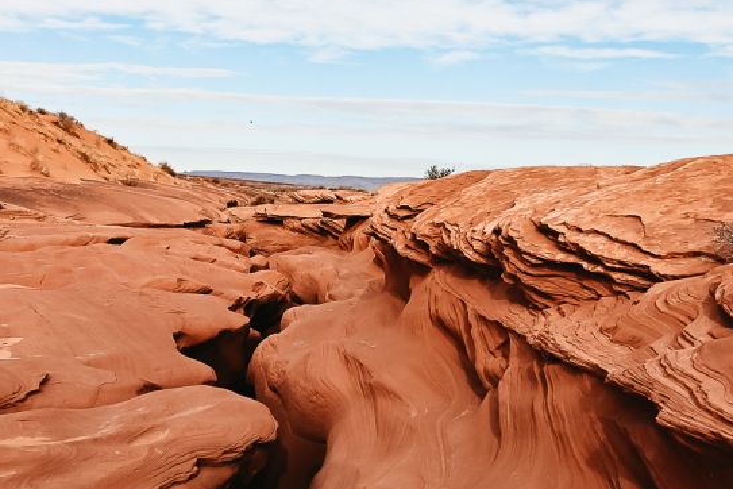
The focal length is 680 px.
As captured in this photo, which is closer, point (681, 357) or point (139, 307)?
point (681, 357)

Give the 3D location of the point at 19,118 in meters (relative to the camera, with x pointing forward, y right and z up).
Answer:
(26.10, -13.44, 4.85)

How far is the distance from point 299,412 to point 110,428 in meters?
3.38

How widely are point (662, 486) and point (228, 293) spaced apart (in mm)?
8849

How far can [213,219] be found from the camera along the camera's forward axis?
20944 millimetres

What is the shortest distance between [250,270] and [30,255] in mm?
5113

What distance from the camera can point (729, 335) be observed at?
4458 millimetres

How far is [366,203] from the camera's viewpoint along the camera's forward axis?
23568 mm

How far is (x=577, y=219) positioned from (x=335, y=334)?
4.90 meters

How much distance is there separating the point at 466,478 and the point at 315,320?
605 centimetres

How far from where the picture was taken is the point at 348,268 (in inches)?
661

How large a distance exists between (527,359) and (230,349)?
591 cm

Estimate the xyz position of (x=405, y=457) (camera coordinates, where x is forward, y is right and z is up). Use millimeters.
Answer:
(6765, 391, -2157)

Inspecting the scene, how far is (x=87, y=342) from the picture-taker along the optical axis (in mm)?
7751

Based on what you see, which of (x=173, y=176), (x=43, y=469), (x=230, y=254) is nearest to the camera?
(x=43, y=469)

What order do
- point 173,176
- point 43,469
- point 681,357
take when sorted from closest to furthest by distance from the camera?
point 681,357 → point 43,469 → point 173,176

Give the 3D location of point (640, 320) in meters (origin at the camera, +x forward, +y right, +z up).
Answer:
(5.49, 2.19, -0.62)

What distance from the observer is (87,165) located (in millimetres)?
25958

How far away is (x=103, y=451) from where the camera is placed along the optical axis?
18.5 ft

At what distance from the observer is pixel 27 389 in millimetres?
6256

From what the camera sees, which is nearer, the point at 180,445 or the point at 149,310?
the point at 180,445

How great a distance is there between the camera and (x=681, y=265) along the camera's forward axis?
19.9 ft
